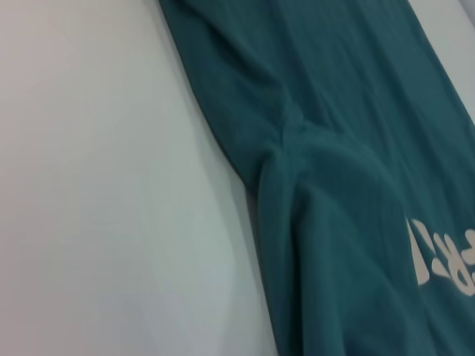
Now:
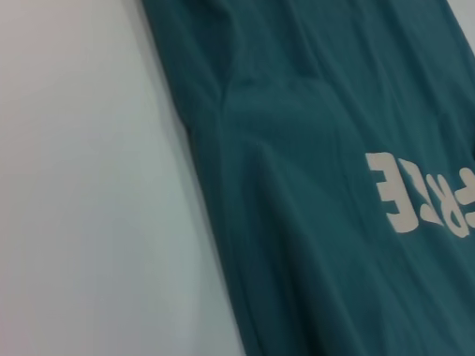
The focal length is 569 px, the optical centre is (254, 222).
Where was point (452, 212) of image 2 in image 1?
[458, 270]
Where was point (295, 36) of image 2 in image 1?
[313, 101]
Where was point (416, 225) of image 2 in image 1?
[427, 278]
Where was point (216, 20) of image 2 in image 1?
[244, 83]
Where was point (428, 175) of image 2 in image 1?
[435, 234]
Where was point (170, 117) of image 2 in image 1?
[203, 165]
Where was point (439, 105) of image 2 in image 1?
[444, 171]
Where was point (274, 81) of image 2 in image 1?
[295, 139]
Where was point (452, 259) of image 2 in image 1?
[461, 313]
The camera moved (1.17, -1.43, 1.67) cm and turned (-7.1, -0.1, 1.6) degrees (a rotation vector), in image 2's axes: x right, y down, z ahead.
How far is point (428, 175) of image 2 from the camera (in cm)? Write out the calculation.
Match in image 1: (435, 234)
Lens distortion: small
Corrected for the turn = (435, 234) rotated by (7.1, 0.1, -1.6) degrees = (436, 158)
Parallax in y = 158 - 175 = -17 px
Pixels from centre = 158 - 222 = -64 px
Depth = (focal length * move down - pixels from centre * move ahead) / parallax = (569 * (-1.43) - (-64) * 1.67) / (-17) = (-813.67 - (-106.88)) / (-17) = -706.79 / (-17) = 41.6 cm
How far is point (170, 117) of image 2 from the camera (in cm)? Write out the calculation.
Match in image 1: (203, 165)
Lens distortion: small
Corrected for the turn = (203, 165) rotated by (7.1, 0.1, -1.6) degrees = (200, 94)
Parallax in x = 200 - 170 = 30 px
Pixels from centre = 200 - 254 = -54 px
Depth = (focal length * move right - pixels from centre * move ahead) / parallax = (569 * 1.17 - (-54) * 1.67) / 30 = (665.73 - (-90.18)) / 30 = 755.91 / 30 = 25.2 cm
